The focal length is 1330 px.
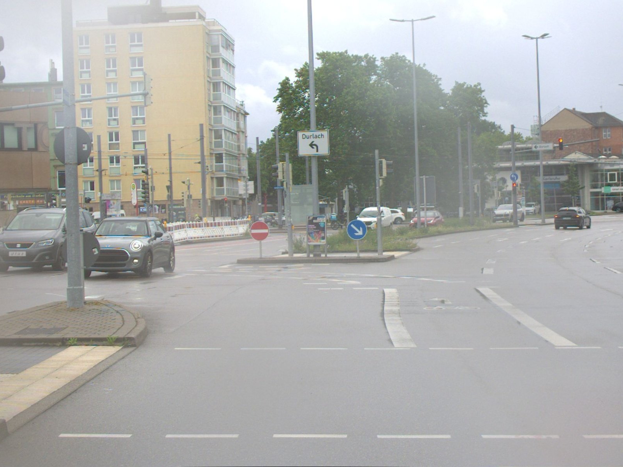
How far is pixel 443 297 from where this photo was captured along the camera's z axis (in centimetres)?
2350

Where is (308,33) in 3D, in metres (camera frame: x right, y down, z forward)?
(-0.08, -5.99, 40.23)

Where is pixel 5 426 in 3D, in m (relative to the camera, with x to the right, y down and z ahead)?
(-2.05, 1.28, 8.91)

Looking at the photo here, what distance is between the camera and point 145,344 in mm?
15051

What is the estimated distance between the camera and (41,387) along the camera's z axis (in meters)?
11.7

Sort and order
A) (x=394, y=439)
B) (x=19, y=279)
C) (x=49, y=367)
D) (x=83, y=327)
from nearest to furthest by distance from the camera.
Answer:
(x=394, y=439)
(x=49, y=367)
(x=83, y=327)
(x=19, y=279)

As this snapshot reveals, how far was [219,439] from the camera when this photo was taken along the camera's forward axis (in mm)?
9011

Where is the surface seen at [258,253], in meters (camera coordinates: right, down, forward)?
(-1.60, 0.61, 39.98)

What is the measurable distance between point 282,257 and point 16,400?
94.0ft

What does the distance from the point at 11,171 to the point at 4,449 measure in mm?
56251

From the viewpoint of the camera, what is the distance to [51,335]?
51.2ft

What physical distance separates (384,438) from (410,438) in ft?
0.84

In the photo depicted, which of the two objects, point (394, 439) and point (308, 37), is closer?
point (394, 439)

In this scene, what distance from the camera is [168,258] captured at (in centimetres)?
3249

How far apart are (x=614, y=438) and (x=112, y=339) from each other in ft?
24.2

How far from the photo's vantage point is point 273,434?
30.5ft

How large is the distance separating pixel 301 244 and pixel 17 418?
35.2 meters

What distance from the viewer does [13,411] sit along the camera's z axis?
1024cm

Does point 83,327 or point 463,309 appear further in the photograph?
point 463,309

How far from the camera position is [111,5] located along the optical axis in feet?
40.1

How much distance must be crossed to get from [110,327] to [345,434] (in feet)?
25.2

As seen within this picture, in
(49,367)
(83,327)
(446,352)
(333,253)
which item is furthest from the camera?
(333,253)

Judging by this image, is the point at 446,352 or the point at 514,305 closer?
the point at 446,352
